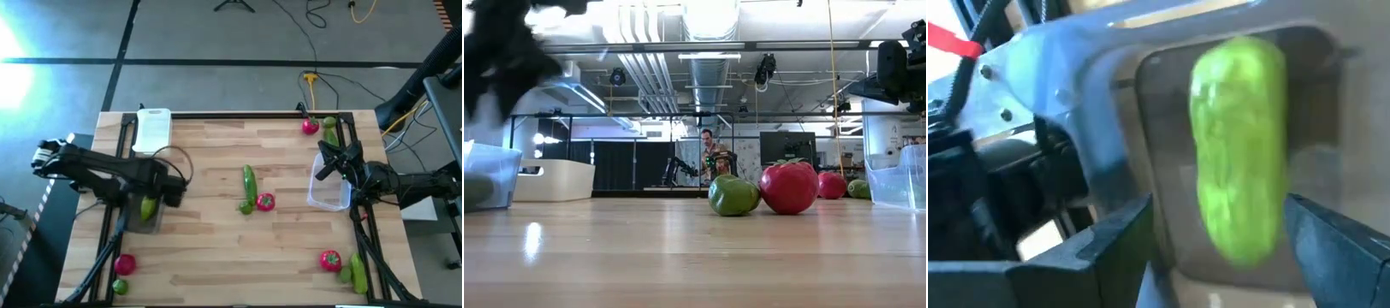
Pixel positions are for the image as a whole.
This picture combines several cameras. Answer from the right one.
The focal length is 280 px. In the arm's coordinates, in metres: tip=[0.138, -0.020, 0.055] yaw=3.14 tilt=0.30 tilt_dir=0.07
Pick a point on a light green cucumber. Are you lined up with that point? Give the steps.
Light green cucumber: pixel (1239, 145)
Spot straight below the gripper: (1230, 181)
Offset right in the image ≈ 0.003 m
Offset up in the image ≈ 0.017 m
Image right, in the arm's axes = (cos(yaw), sin(yaw)) = (cos(3.14), sin(3.14)) = (-1.000, 0.002)
Image up, in the arm's axes = (-sin(yaw), cos(yaw)) = (-0.002, -1.000)
Move = offset right × image right + offset up × image up = 0.003 × (-1.000, 0.002) + 0.017 × (-0.002, -1.000) = (-0.003, -0.017) m
New position = tip + move = (0.138, -0.020) + (-0.003, -0.017) = (0.135, -0.037) m
Length of the move = √((-0.003)² + (-0.017)²) = 0.017 m
Lined up (within 0.02 m)? 0.017 < 0.02, so yes
